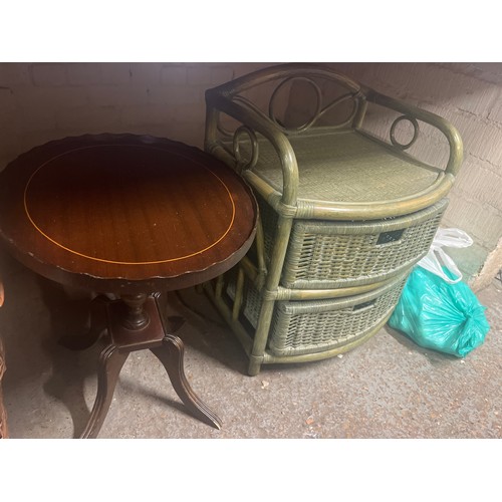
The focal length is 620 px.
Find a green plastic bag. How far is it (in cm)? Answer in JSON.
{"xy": [440, 314], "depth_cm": 170.3}
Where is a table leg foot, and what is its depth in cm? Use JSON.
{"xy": [180, 380], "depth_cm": 142.7}
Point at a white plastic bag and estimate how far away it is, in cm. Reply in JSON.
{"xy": [442, 256], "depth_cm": 176.0}
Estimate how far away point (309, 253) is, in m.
1.359
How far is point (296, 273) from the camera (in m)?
1.383
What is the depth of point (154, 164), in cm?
134.4
